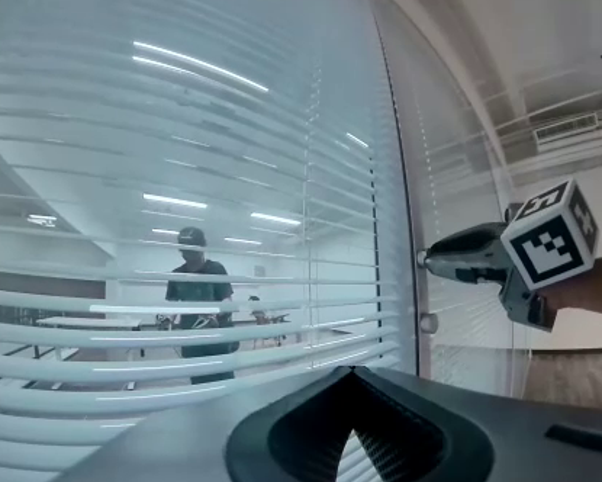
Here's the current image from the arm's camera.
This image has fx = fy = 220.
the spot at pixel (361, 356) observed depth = 20.9 cm.
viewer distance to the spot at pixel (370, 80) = 33.2 cm.
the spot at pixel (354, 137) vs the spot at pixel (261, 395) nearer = The spot at pixel (261, 395).
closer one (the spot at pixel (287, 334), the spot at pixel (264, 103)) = The spot at pixel (287, 334).
